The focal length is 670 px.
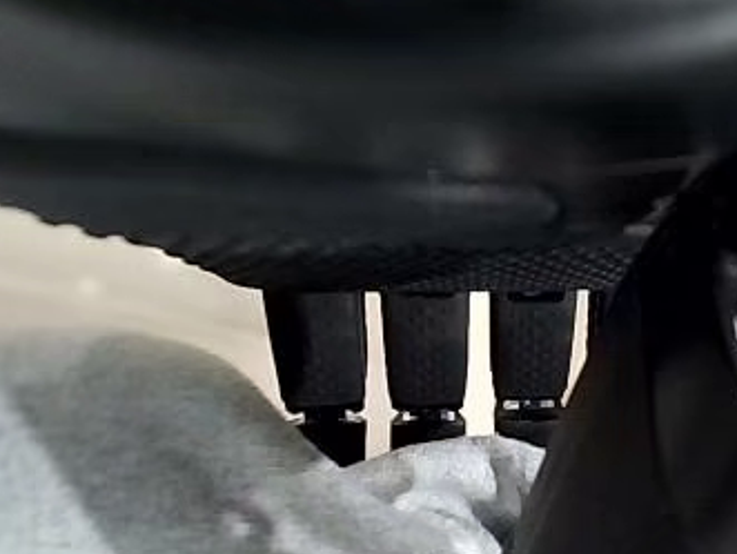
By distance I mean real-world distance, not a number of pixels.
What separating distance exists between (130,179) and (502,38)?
0.043 meters

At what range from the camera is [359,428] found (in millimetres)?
136

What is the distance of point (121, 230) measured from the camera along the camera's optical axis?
3.61 inches

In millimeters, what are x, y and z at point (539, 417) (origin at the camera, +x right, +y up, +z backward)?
(32, -27, -123)

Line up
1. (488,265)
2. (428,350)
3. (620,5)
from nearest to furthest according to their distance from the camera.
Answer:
(620,5), (488,265), (428,350)

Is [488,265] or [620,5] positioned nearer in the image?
[620,5]

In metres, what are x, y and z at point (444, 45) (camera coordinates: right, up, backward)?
(0.007, 0.020, -0.060)

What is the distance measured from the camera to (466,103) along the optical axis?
2.52 inches

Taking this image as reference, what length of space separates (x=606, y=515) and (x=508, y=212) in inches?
1.51

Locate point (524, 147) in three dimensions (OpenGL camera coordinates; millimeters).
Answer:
(16, 13, -69)

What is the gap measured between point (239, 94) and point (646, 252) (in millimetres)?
46

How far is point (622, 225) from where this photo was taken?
0.078 m

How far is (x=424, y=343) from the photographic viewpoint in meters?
0.126

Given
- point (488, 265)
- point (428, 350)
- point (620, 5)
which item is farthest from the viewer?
point (428, 350)

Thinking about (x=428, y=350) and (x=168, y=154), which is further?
(x=428, y=350)

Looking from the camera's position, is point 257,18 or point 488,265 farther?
point 488,265

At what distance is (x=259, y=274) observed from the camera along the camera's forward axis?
10.2 centimetres

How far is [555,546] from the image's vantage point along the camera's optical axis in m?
0.085

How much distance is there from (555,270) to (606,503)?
3.2 cm

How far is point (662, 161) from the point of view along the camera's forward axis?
6.9 centimetres

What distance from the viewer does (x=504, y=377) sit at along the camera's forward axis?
4.87 inches

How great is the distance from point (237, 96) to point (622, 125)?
0.036 meters

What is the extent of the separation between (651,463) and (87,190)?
0.227 feet
